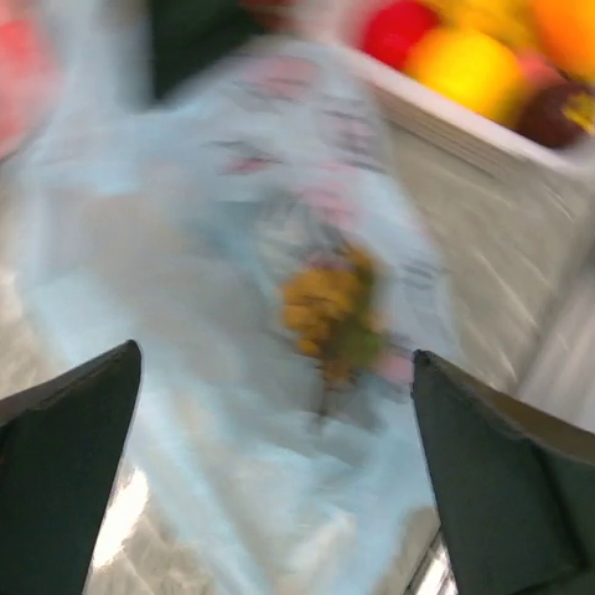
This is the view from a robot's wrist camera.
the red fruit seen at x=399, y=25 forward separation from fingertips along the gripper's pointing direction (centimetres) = 36
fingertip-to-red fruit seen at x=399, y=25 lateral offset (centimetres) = 9 right
